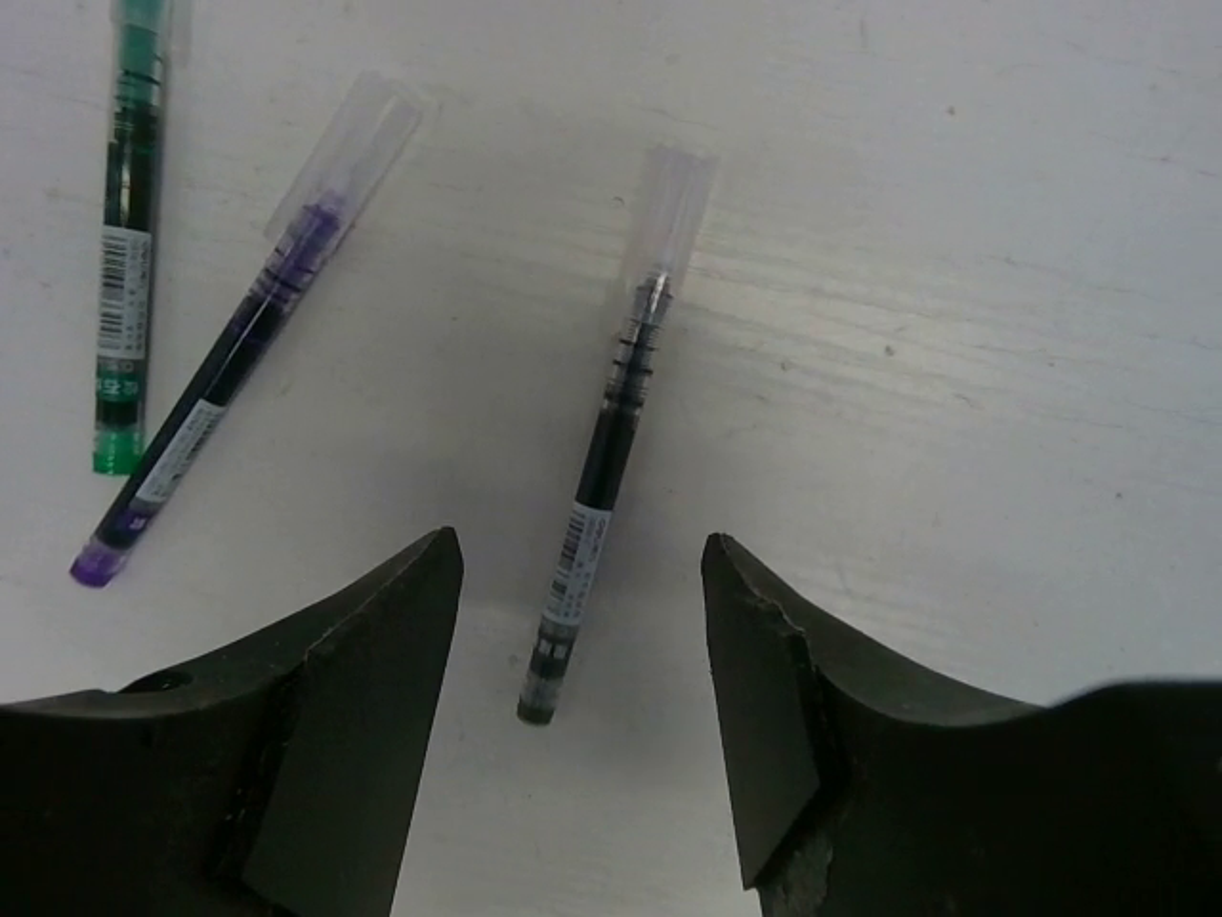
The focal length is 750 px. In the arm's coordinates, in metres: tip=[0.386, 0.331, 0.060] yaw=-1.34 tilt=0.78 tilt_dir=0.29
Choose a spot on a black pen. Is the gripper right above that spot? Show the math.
Black pen: at (608, 449)
Spot straight below the gripper: (591, 526)
Error right in the image: about 0.003 m
Error up in the image: about 0.019 m
Image right, in the arm's axes = (cos(yaw), sin(yaw)) = (cos(-1.34), sin(-1.34)) = (0.229, -0.973)
Image up, in the arm's axes = (-sin(yaw), cos(yaw)) = (0.973, 0.229)
Move = error right * image right + error up * image up = 0.003 * (0.229, -0.973) + 0.019 * (0.973, 0.229) = (0.019, 0.001) m
New position = tip + move = (0.386, 0.331) + (0.019, 0.001) = (0.405, 0.332) m
Distance to move = sqrt(0.019^2 + 0.001^2) = 0.019 m
Lined up (within 0.02 m)? 0.019 < 0.02, so yes
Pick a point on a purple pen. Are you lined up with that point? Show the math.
Purple pen: at (212, 409)
Spot straight below the gripper: (591, 526)
Error right in the image: about -0.091 m
Error up in the image: about 0.027 m
Image right, in the arm's axes = (cos(yaw), sin(yaw)) = (cos(-1.34), sin(-1.34)) = (0.229, -0.973)
Image up, in the arm's axes = (-sin(yaw), cos(yaw)) = (0.973, 0.229)
Move = error right * image right + error up * image up = -0.091 * (0.229, -0.973) + 0.027 * (0.973, 0.229) = (0.005, 0.095) m
New position = tip + move = (0.386, 0.331) + (0.005, 0.095) = (0.391, 0.426) m
Distance to move = sqrt(0.005^2 + 0.095^2) = 0.095 m
Lined up (within 0.02 m)? 0.095 >= 0.02, so no
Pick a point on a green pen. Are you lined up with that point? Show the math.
Green pen: at (132, 213)
Spot straight below the gripper: (591, 526)
Error right in the image: about -0.107 m
Error up in the image: about 0.071 m
Image right, in the arm's axes = (cos(yaw), sin(yaw)) = (cos(-1.34), sin(-1.34)) = (0.229, -0.973)
Image up, in the arm's axes = (-sin(yaw), cos(yaw)) = (0.973, 0.229)
Move = error right * image right + error up * image up = -0.107 * (0.229, -0.973) + 0.071 * (0.973, 0.229) = (0.045, 0.120) m
New position = tip + move = (0.386, 0.331) + (0.045, 0.120) = (0.431, 0.451) m
Distance to move = sqrt(0.045^2 + 0.120^2) = 0.128 m
Lined up (within 0.02 m)? 0.128 >= 0.02, so no
